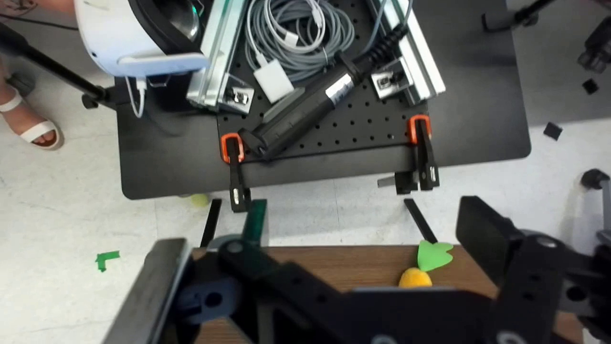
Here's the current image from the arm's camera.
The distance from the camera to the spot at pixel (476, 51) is 55 cm.
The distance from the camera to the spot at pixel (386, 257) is 53 cm.
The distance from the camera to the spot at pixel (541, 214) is 135 cm.
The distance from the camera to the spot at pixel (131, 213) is 121 cm.
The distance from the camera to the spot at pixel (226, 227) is 125 cm.
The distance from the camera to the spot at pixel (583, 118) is 138 cm.
